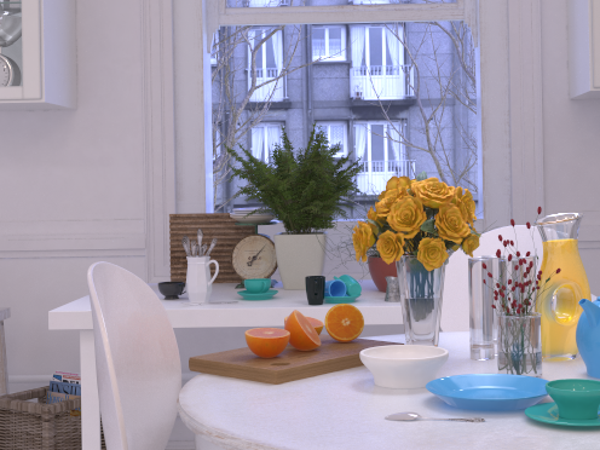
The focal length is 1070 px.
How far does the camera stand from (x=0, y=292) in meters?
4.02

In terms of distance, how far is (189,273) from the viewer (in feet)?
10.1

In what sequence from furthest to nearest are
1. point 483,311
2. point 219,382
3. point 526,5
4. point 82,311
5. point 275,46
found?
1. point 275,46
2. point 526,5
3. point 82,311
4. point 483,311
5. point 219,382

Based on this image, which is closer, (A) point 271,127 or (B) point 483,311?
(B) point 483,311

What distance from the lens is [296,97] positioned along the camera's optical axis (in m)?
7.24

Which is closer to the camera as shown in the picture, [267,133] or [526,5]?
[526,5]

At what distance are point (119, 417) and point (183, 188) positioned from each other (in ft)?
8.27

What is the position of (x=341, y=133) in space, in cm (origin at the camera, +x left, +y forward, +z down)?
(-28, 723, -62)

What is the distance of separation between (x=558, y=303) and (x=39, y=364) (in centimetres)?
251

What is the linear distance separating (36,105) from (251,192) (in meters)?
0.91

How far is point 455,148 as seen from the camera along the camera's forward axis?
283 inches

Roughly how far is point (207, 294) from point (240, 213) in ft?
1.56

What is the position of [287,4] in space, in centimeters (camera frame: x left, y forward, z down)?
(5, 404, -84)

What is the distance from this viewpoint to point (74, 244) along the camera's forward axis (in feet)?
13.0

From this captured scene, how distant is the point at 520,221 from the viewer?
3869mm

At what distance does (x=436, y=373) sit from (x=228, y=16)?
2.56 m

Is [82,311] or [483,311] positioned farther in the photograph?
[82,311]

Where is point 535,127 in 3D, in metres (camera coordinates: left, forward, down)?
(-0.85, 3.84, -0.35)

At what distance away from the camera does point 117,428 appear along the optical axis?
4.97 ft

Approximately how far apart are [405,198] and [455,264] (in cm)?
79

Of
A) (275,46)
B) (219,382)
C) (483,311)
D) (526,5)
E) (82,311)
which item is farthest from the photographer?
(275,46)

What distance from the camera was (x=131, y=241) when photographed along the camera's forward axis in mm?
3950

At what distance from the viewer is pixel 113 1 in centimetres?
394
